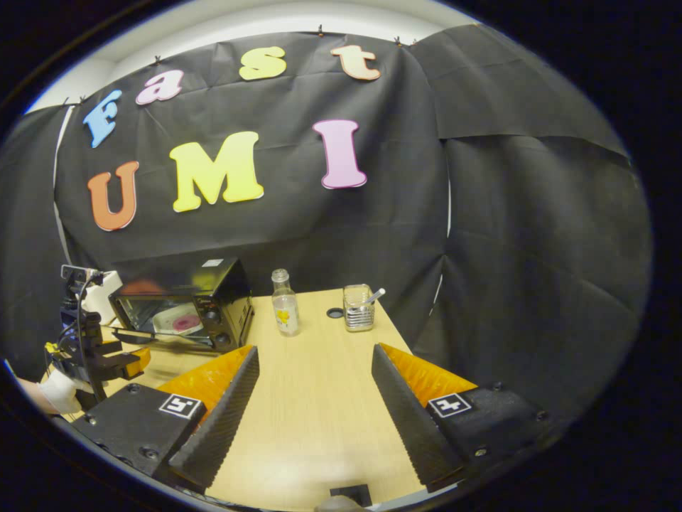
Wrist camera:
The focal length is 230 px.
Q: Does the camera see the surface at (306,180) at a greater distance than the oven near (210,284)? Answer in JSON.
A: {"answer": true}
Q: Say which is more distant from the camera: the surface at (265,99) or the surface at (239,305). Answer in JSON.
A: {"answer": "surface at (265,99)"}
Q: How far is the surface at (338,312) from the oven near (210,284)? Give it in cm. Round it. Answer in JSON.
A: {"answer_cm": 37}
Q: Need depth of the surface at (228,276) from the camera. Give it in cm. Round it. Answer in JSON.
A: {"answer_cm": 50}
